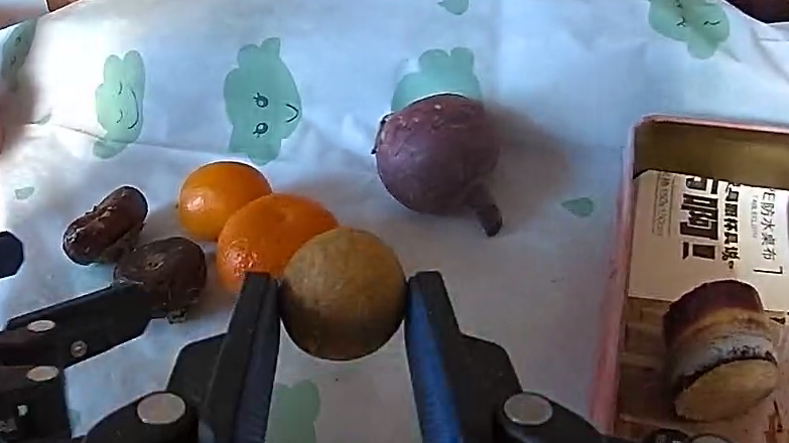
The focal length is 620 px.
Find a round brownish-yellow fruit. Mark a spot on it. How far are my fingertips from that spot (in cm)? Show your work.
Where the fingertips would meet: at (341, 302), depth ≈ 12.9 cm
Round brownish-yellow fruit: at (343, 290), depth ≈ 11.1 cm
Ahead = object depth − fingertip depth = 11.1 − 12.9 = -1.8 cm
Right of the fingertips ≈ 0.0 cm
Down from the fingertips ≈ -0.7 cm
Total distance = √(ahead² + right² + down²) = √((-1.8)² + 0.0² + (-0.7)²) = 1.9 cm
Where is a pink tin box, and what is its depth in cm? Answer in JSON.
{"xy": [758, 167], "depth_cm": 20.2}
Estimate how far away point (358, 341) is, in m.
0.112
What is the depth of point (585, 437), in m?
0.069
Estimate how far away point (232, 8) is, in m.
0.330
